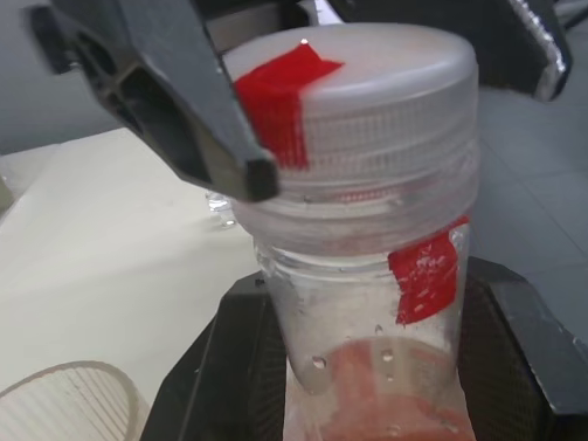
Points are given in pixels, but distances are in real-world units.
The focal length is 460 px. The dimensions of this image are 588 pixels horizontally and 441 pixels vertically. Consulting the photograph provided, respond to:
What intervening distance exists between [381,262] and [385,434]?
39mm

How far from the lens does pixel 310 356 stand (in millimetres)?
73

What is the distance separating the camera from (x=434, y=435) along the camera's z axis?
0.275 feet

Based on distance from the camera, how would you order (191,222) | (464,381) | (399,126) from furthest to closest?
(191,222) → (464,381) → (399,126)

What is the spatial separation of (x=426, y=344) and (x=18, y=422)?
0.171 metres

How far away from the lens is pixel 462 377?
7.7cm

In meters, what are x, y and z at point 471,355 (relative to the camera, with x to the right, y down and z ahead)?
(0.029, 0.022, 0.072)

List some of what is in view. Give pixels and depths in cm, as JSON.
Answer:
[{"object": "cap", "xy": [359, 100], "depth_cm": 4.9}]

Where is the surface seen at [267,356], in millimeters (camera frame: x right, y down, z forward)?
(-4, 19, 64)

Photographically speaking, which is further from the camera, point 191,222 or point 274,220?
point 191,222

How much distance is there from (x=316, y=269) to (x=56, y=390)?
16.2cm

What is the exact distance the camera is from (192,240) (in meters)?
0.394

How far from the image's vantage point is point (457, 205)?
60 millimetres

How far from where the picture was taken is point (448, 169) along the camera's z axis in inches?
2.15

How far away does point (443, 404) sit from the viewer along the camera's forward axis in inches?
3.14

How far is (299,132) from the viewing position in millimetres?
56

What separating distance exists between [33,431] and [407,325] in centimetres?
17.2

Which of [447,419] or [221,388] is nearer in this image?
[221,388]
